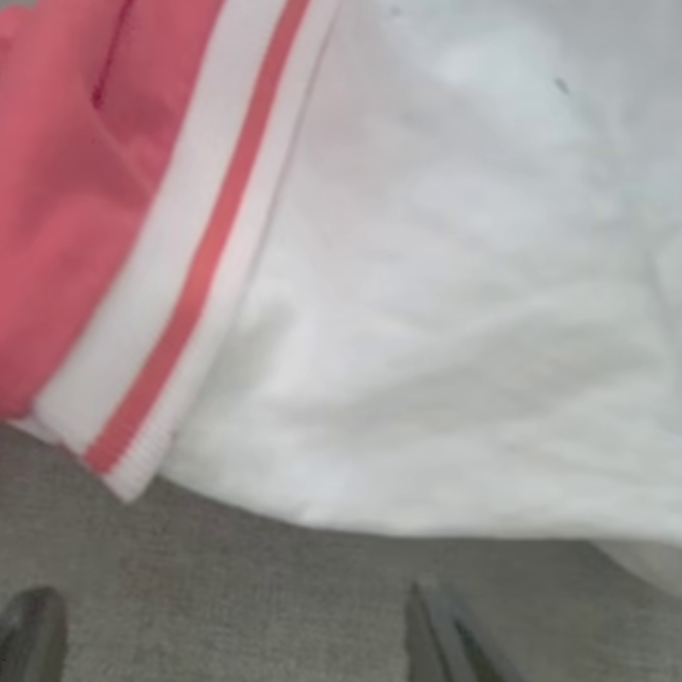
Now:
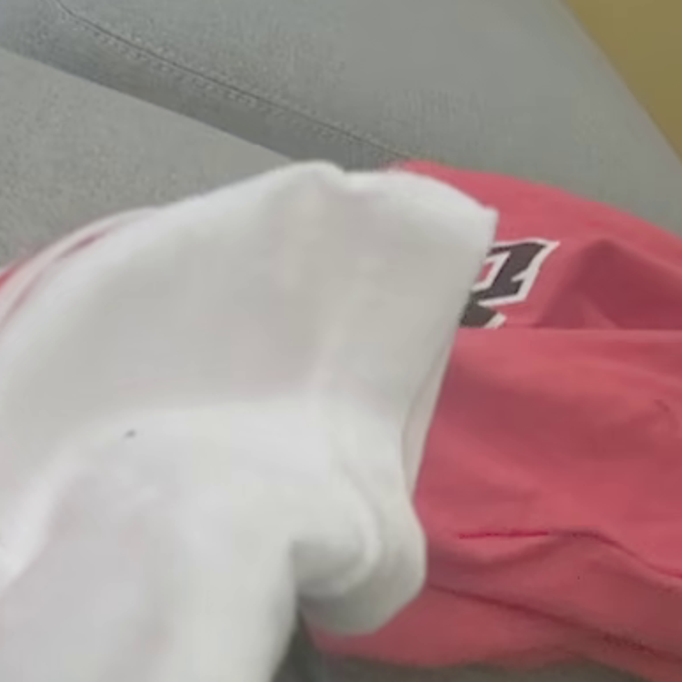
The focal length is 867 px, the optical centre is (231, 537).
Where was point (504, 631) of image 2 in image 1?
out of view
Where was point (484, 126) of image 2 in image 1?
out of view
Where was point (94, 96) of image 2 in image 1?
out of view
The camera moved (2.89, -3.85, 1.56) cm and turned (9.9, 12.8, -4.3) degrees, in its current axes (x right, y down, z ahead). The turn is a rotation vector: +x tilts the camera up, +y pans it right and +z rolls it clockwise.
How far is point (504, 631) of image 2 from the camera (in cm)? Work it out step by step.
Match in image 1: out of view, so can't triangulate
Estimated depth ≈ 16.1 cm
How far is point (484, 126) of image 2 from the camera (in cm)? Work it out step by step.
Match in image 1: out of view, so can't triangulate
Estimated depth ≈ 53.8 cm
